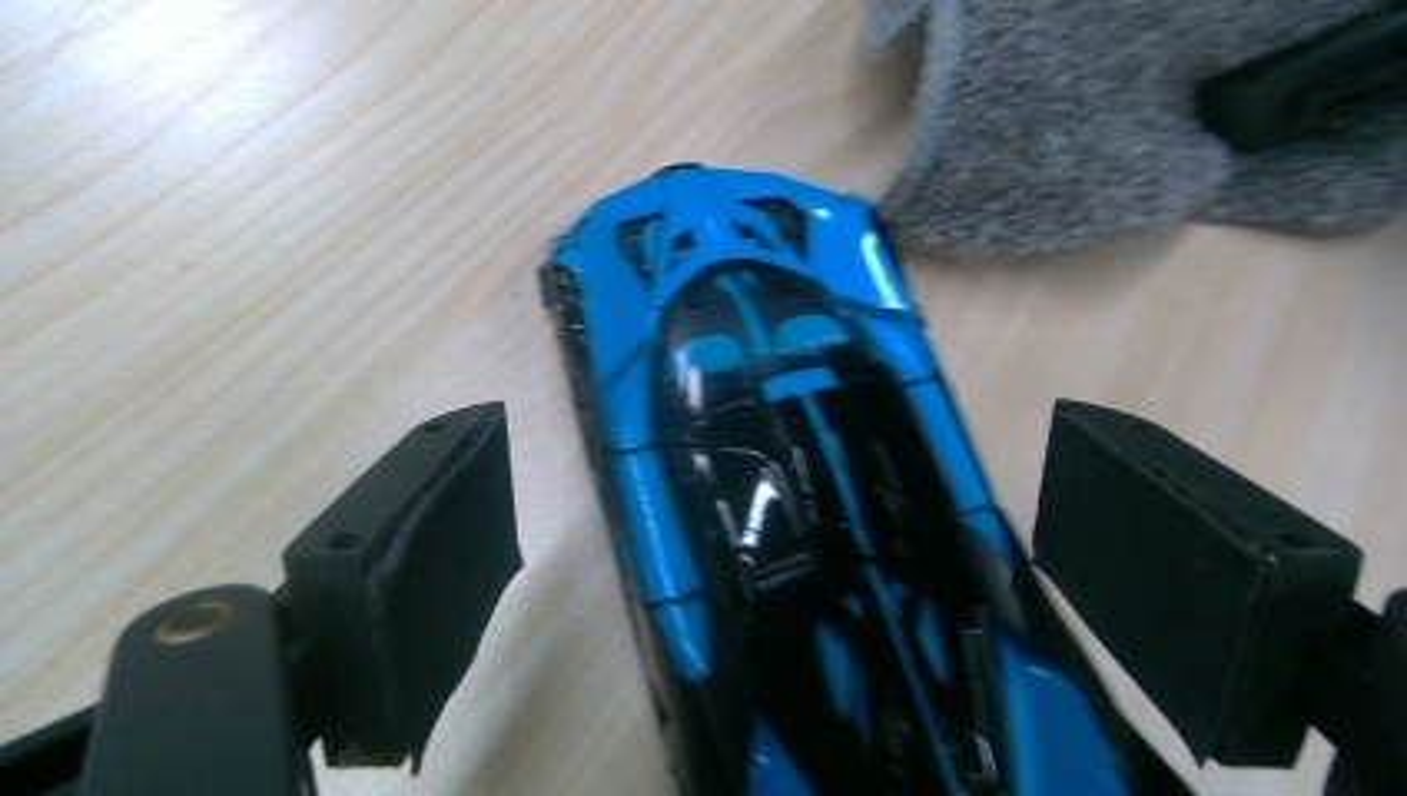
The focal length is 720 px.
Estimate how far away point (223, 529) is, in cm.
12.6
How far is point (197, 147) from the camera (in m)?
0.158
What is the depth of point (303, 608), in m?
0.061
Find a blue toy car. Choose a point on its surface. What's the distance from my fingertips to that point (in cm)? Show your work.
Where the fingertips would meet: at (765, 446), depth ≈ 11.4 cm
Blue toy car: at (867, 668), depth ≈ 10.2 cm
Ahead = object depth - fingertip depth = 10.2 - 11.4 = -1.2 cm
Right of the fingertips ≈ 1.4 cm
Down from the fingertips ≈ 3.1 cm
Total distance = sqrt(ahead^2 + right^2 + down^2) = sqrt((-1.2)^2 + 1.4^2 + 3.1^2) = 3.6 cm
